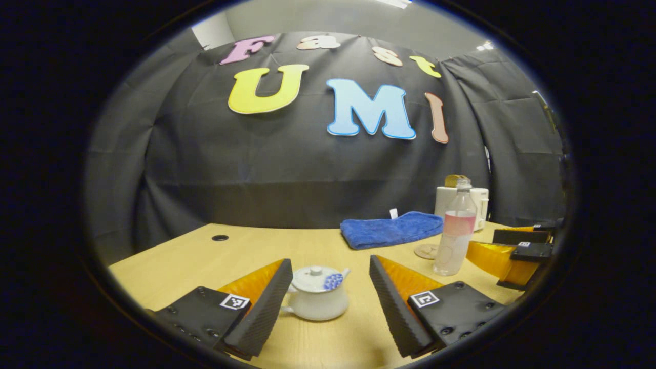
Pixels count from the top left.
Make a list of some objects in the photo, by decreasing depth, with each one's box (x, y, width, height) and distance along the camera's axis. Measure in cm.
brown letter I: [424, 93, 24, 51]; 64.1 cm
blue letter M: [326, 79, 90, 60]; 59.8 cm
yellow letter U: [228, 65, 81, 49]; 52.8 cm
blue towel: [340, 211, 103, 39]; 49.8 cm
round wooden coaster: [414, 244, 23, 15]; 34.1 cm
clear plastic bottle: [433, 179, 44, 97]; 20.8 cm
white ceramic teapot: [281, 266, 69, 55]; 14.9 cm

